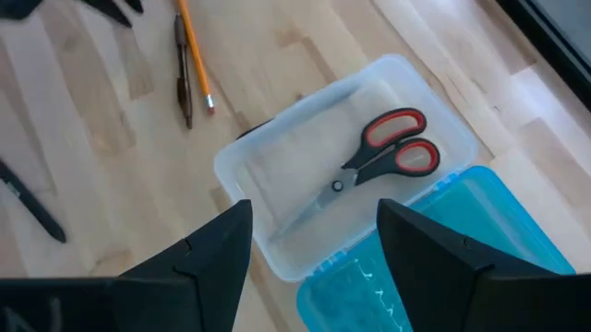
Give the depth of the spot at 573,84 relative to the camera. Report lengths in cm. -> About 33.4cm from the camera.
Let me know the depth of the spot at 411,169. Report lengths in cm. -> 29.3cm from the camera.
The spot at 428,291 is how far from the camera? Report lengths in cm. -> 7.6cm, roughly.
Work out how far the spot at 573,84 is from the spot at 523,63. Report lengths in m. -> The distance is about 0.057m.
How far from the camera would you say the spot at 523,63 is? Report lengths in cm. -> Estimated at 34.5cm.
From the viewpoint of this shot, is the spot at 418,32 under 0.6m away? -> Yes
